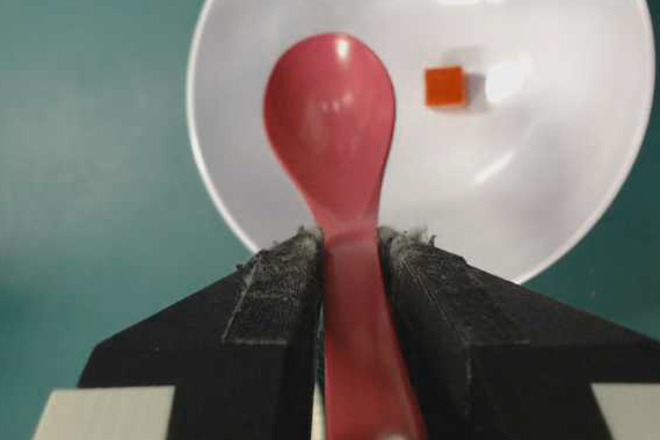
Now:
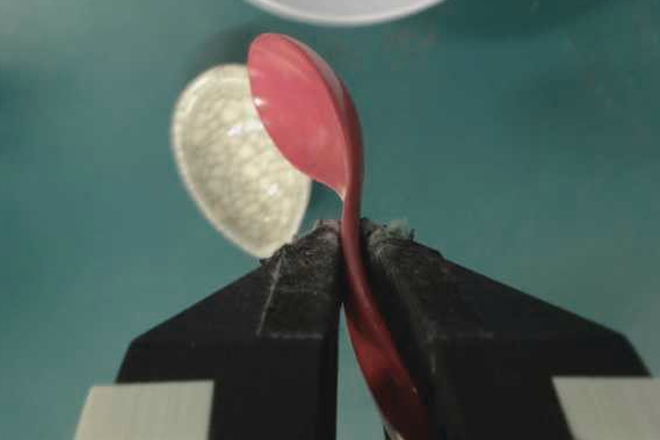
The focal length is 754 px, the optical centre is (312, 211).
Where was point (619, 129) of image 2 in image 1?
out of view
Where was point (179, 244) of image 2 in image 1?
out of view
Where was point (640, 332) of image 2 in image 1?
out of view
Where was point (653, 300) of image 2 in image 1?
out of view
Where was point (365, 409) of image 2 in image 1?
out of view
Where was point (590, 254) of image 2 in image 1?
out of view
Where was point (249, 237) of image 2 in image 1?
out of view
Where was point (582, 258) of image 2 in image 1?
out of view
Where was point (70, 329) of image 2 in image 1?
out of view
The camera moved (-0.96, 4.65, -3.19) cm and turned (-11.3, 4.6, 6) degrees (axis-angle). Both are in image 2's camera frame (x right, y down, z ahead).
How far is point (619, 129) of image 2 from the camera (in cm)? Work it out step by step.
Match in image 1: out of view, so can't triangulate
Depth ≈ 32.1 cm
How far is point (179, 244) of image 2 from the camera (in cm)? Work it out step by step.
Match in image 1: out of view, so can't triangulate
Depth ≈ 38.1 cm
